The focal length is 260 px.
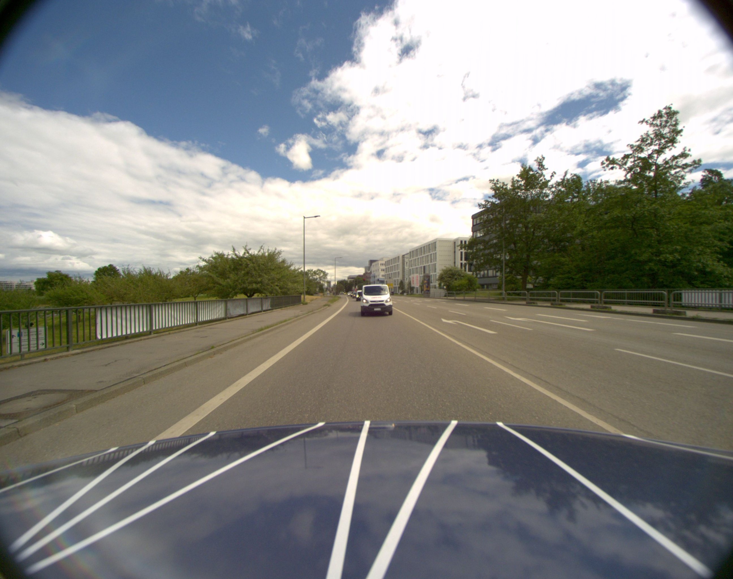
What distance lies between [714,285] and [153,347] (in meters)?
33.5

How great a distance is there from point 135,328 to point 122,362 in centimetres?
231

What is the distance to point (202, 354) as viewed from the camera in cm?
657

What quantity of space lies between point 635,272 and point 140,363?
30772 millimetres

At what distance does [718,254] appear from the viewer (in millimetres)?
22370

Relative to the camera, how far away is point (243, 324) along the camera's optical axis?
1222cm

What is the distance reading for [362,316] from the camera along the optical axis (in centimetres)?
1599

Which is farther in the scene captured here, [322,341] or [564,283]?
[564,283]

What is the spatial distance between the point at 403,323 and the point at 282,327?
583cm

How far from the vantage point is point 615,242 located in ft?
82.7

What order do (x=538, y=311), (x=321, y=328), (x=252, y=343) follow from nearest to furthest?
(x=252, y=343) < (x=321, y=328) < (x=538, y=311)

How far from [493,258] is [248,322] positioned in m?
28.9

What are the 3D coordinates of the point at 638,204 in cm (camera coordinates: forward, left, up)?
(1856, -1952, 635)

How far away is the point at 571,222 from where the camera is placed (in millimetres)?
24605

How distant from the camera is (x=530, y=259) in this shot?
29613 millimetres

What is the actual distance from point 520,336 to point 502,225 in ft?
86.7

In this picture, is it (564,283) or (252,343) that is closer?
(252,343)

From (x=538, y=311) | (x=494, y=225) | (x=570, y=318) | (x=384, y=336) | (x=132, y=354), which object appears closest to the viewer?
(x=132, y=354)

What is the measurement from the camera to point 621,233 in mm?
25720

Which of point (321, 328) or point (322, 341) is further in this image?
point (321, 328)

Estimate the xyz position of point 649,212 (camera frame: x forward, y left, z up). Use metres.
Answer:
(17.69, -19.34, 5.47)

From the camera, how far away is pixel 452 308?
67.4 ft

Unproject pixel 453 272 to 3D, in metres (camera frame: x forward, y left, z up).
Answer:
(47.24, -15.64, 3.64)
